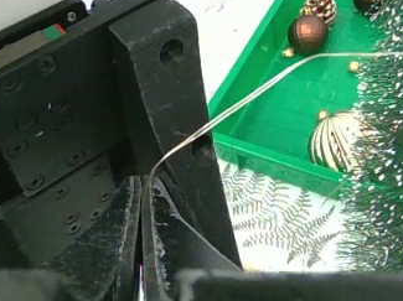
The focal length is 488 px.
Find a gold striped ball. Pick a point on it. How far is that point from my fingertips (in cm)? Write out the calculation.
Where the fingertips would meet: pixel (139, 191), depth ≈ 14.9 cm
Gold striped ball: pixel (339, 139), depth ≈ 45.1 cm
Forward = object depth - fingertip depth = 45.1 - 14.9 = 30.2 cm
Right of the fingertips ≈ 18.2 cm
Down from the fingertips ≈ -0.9 cm
Distance = sqrt(forward^2 + right^2 + down^2) = sqrt(30.2^2 + 18.2^2 + (-0.9)^2) = 35.3 cm
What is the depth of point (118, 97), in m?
0.147
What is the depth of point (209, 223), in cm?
15.1
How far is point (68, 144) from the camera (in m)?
0.146
